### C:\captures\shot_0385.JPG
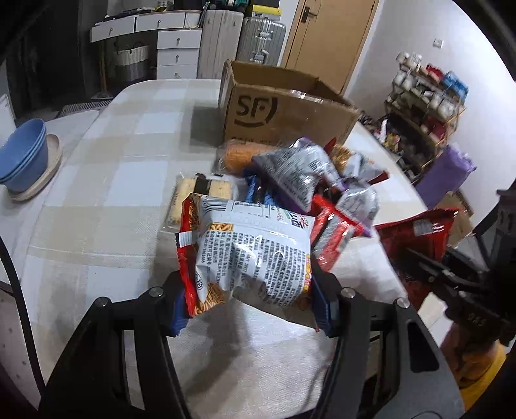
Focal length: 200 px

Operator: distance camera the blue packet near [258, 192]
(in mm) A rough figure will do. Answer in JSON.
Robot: {"estimate_mm": 218}
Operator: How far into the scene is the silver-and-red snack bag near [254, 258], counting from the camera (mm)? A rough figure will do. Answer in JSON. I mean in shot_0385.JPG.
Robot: {"estimate_mm": 86}
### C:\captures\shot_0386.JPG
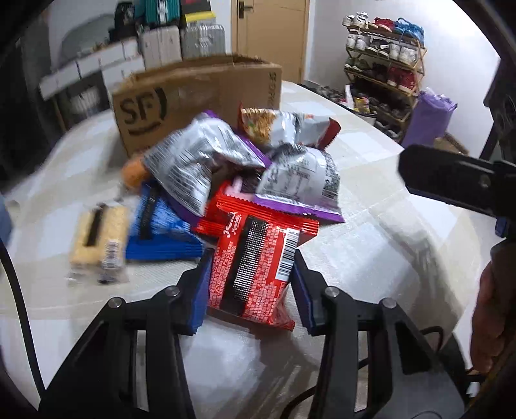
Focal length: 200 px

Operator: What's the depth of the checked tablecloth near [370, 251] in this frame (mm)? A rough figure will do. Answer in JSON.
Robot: {"estimate_mm": 142}
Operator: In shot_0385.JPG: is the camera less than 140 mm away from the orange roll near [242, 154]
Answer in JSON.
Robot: {"estimate": false}
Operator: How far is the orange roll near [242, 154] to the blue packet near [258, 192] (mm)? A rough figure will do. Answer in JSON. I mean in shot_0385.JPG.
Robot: {"estimate_mm": 63}
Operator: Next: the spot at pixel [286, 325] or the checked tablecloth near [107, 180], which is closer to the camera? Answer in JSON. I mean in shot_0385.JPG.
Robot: {"estimate": "spot at pixel [286, 325]"}
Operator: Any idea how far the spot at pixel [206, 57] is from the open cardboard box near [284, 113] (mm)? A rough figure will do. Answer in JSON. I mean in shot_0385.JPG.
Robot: {"estimate_mm": 1536}
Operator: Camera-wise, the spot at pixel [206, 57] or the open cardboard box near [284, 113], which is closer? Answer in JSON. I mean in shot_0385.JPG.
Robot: {"estimate": "open cardboard box near [284, 113]"}
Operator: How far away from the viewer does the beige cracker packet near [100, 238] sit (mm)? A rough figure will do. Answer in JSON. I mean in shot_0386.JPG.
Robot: {"estimate_mm": 126}
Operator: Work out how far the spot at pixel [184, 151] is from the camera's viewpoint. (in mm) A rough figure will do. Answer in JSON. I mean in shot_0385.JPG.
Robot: {"estimate_mm": 280}
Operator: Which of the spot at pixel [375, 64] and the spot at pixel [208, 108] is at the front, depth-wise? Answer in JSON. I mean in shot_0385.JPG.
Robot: {"estimate": "spot at pixel [208, 108]"}
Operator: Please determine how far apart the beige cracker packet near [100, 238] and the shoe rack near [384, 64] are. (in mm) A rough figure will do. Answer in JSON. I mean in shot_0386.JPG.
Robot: {"estimate_mm": 1997}
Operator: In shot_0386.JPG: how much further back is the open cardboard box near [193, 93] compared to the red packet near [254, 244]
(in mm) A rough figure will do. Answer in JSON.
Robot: {"estimate_mm": 79}
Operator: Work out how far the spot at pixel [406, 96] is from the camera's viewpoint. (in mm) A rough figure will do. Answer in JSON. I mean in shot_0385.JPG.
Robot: {"estimate_mm": 1261}
